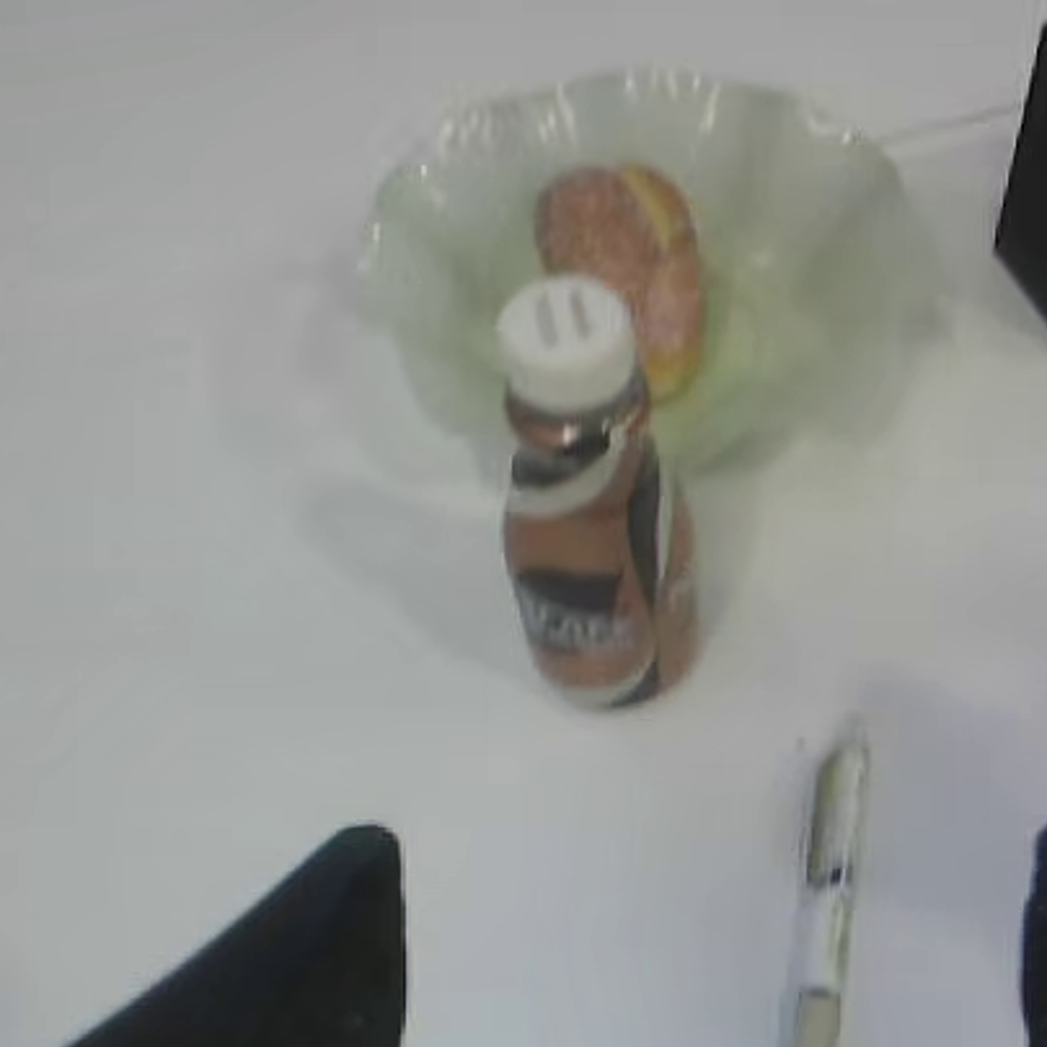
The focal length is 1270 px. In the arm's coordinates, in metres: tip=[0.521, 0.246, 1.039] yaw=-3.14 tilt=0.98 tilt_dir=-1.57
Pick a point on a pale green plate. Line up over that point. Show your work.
Pale green plate: at (823, 272)
Going straight down, the gripper lands: below the image
Error right in the image ~ 0.049 m
Error up in the image ~ 0.356 m
Image right, in the arm's axes = (cos(yaw), sin(yaw)) = (cos(-3.14), sin(-3.14)) = (-1.000, -0.002)
Image up, in the arm's axes = (-sin(yaw), cos(yaw)) = (0.002, -1.000)
Move = error right * image right + error up * image up = 0.049 * (-1.000, -0.002) + 0.356 * (0.002, -1.000) = (-0.048, -0.356) m
Target = tip + move = (0.521, 0.246) + (-0.048, -0.356) = (0.473, -0.110) m
Length of the move = sqrt((-0.048)**2 + (-0.356)**2) = 0.359 m
Lined up already (within 0.02 m)? 0.359 >= 0.02, so no
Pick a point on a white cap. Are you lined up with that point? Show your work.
White cap: at (564, 329)
Going straight down, the gripper lands: below the image
Error right in the image ~ -0.034 m
Error up in the image ~ 0.179 m
Image right, in the arm's axes = (cos(yaw), sin(yaw)) = (cos(-3.14), sin(-3.14)) = (-1.000, -0.002)
Image up, in the arm's axes = (-sin(yaw), cos(yaw)) = (0.002, -1.000)
Move = error right * image right + error up * image up = -0.034 * (-1.000, -0.002) + 0.179 * (0.002, -1.000) = (0.034, -0.179) m
Target = tip + move = (0.521, 0.246) + (0.034, -0.179) = (0.555, 0.067) m
Length of the move = sqrt(0.034**2 + (-0.179)**2) = 0.182 m
Lined up (within 0.02 m)? 0.182 >= 0.02, so no
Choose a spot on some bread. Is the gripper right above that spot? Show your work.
Bread: at (616, 226)
Going straight down, the gripper lands: below the image
Error right in the image ~ -0.033 m
Error up in the image ~ 0.331 m
Image right, in the arm's axes = (cos(yaw), sin(yaw)) = (cos(-3.14), sin(-3.14)) = (-1.000, -0.002)
Image up, in the arm's axes = (-sin(yaw), cos(yaw)) = (0.002, -1.000)
Move = error right * image right + error up * image up = -0.033 * (-1.000, -0.002) + 0.331 * (0.002, -1.000) = (0.034, -0.331) m
Target = tip + move = (0.521, 0.246) + (0.034, -0.331) = (0.555, -0.085) m
Length of the move = sqrt(0.034**2 + (-0.331)**2) = 0.333 m
Lined up (within 0.02 m)? 0.333 >= 0.02, so no
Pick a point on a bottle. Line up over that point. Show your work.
Bottle: at (598, 531)
Going straight down, the gripper lands: below the image
Error right in the image ~ -0.029 m
Error up in the image ~ 0.165 m
Image right, in the arm's axes = (cos(yaw), sin(yaw)) = (cos(-3.14), sin(-3.14)) = (-1.000, -0.002)
Image up, in the arm's axes = (-sin(yaw), cos(yaw)) = (0.002, -1.000)
Move = error right * image right + error up * image up = -0.029 * (-1.000, -0.002) + 0.165 * (0.002, -1.000) = (0.029, -0.165) m
Target = tip + move = (0.521, 0.246) + (0.029, -0.165) = (0.550, 0.081) m
Length of the move = sqrt(0.029**2 + (-0.165)**2) = 0.168 m
Lined up already (within 0.02 m)? 0.168 >= 0.02, so no
